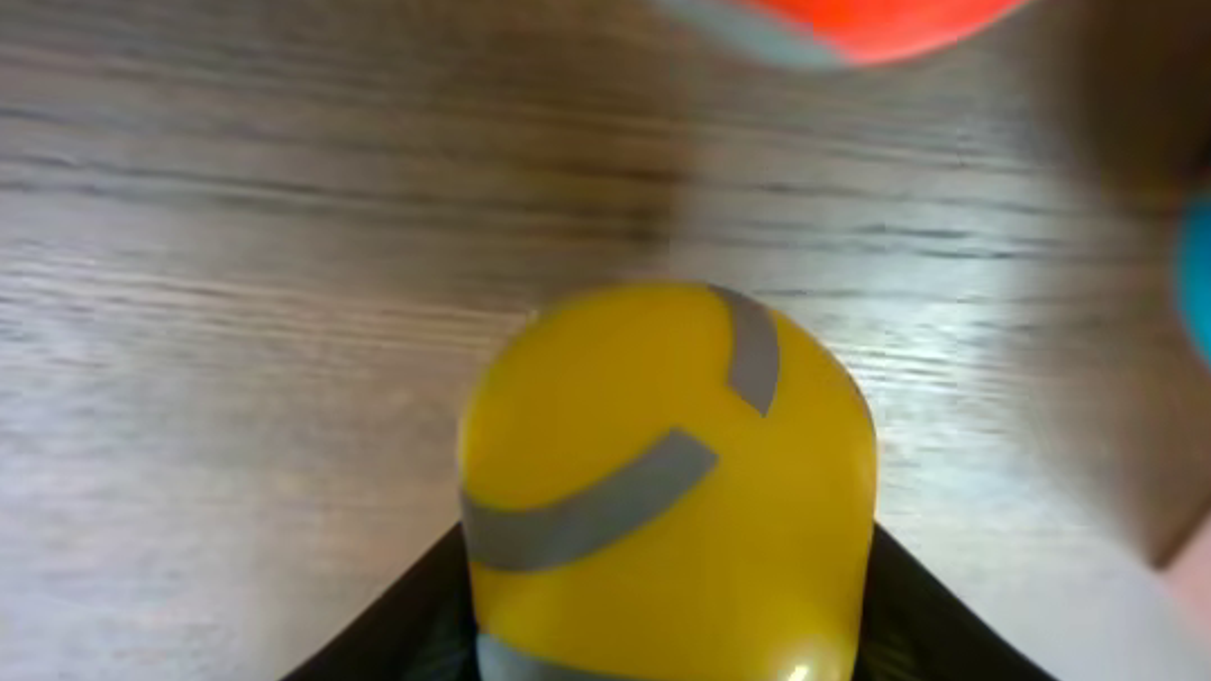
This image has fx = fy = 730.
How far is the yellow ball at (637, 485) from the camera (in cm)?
7.8
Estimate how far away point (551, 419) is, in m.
0.073
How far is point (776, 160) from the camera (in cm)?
12.3
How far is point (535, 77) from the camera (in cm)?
11.0
